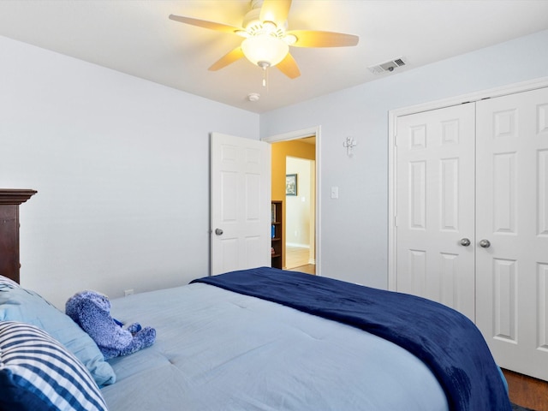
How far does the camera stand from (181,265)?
3.25 m

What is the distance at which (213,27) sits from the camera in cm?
173

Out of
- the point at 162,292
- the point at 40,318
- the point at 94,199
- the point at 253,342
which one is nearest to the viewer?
the point at 40,318

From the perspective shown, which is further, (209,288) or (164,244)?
(164,244)

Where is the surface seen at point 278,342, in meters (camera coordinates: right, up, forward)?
(0.02, -0.51, 1.17)

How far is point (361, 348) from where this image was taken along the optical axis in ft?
3.61

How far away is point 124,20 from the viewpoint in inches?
79.8

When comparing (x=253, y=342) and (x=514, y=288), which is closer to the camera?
(x=253, y=342)

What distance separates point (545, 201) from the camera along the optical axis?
215 cm

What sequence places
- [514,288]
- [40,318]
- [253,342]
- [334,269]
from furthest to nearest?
[334,269], [514,288], [253,342], [40,318]

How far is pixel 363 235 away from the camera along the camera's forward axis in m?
3.07

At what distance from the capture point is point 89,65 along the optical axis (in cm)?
265

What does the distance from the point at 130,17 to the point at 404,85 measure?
223cm

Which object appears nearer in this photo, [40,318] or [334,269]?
[40,318]

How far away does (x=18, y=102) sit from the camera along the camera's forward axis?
7.64ft

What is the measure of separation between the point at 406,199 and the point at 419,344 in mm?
1884

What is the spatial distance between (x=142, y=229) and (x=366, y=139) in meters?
2.32

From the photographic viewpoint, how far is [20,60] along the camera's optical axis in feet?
7.65

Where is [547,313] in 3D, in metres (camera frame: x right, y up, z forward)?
(1.87, -0.74, 2.14)

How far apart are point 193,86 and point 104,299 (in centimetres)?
251

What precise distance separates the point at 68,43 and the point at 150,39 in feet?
2.07

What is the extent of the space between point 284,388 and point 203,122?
3.08 metres

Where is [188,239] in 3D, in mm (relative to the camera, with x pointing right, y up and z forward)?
(-901, -358, 3324)
